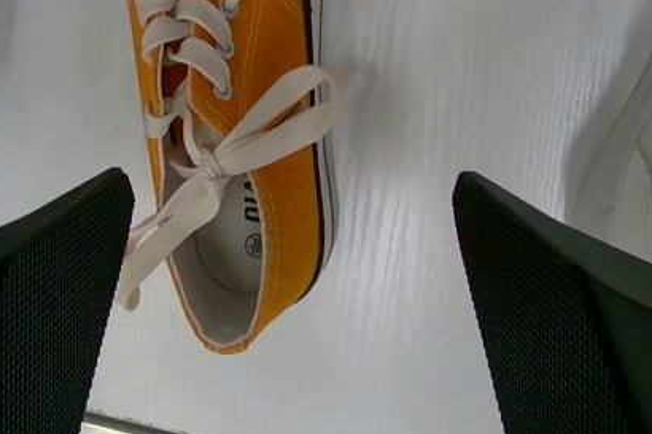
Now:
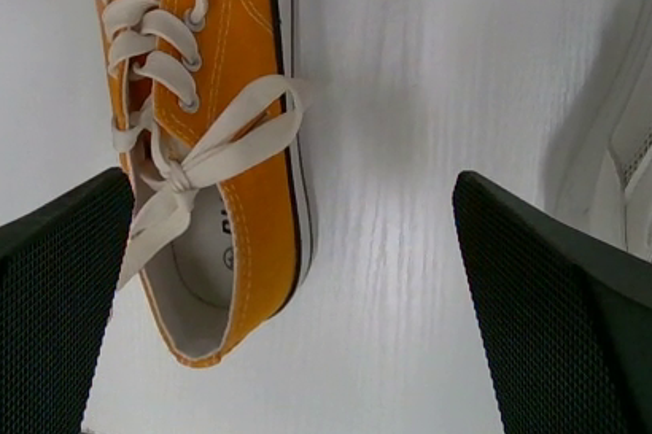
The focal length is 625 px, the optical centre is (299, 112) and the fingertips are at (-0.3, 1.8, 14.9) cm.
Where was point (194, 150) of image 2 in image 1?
[228, 138]
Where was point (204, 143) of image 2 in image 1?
[238, 131]
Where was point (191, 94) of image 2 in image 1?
[225, 81]
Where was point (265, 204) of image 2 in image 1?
[293, 193]
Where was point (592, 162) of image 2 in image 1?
[617, 161]
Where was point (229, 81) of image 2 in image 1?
[262, 70]
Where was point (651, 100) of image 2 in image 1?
out of view
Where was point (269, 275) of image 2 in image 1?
[295, 263]
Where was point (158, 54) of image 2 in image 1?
[193, 40]
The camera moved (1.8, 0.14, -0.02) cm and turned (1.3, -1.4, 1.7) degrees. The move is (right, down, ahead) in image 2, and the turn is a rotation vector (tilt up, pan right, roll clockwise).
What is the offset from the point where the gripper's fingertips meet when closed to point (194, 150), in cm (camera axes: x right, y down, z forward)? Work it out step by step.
In image 1: (228, 138)
Lens distortion: small
Without the rotation = (228, 138) rotated by (-1.3, 1.4, -1.7) degrees = (244, 154)
Disparity in x = 244 − 194 = 50 px
Pixels from centre = 244 − 299 = -55 px
Depth = (focal length × move right − pixels from centre × move ahead) / disparity = (625 × 1.8 − (-55) × (-0.02)) / 50 = (1125 − 1.1) / 50 = 1123.9 / 50 = 22.5 cm
Right of the camera = (x − centre x) × depth / focal length = (194 − 299) × 22.5 / 625 = -3.8 cm
Down from the camera = (y − centre y) × depth / focal length = (150 − 112) × 22.5 / 625 = 1.4 cm
From the fingertips = (right, down, depth) − fingertips = (-3.8, 1.4, 22.5) − (-0.3, 1.8, 14.9) = (-3.5, -0.4, 7.6) cm
Would the fingertips close on that exact spot? no
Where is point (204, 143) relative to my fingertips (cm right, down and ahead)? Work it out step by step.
In image 1: (238, 131)
Lens distortion: small
Without the rotation = (238, 131) rotated by (-1.3, 1.4, -1.7) degrees = (254, 147)
Disparity in x = 254 − 204 = 50 px
Pixels from centre = 254 − 299 = -45 px
Depth = (focal length × move right − pixels from centre × move ahead) / disparity = (625 × 1.8 − (-45) × (-0.02)) / 50 = (1125 − 0.9) / 50 = 1124.1 / 50 = 22.5 cm
Right of the camera = (x − centre x) × depth / focal length = (204 − 299) × 22.5 / 625 = -3.4 cm
Down from the camera = (y − centre y) × depth / focal length = (143 − 112) × 22.5 / 625 = 1.1 cm
From the fingertips = (right, down, depth) − fingertips = (-3.4, 1.1, 22.5) − (-0.3, 1.8, 14.9) = (-3.1, -0.7, 7.6) cm
Would the fingertips close on that exact spot? no
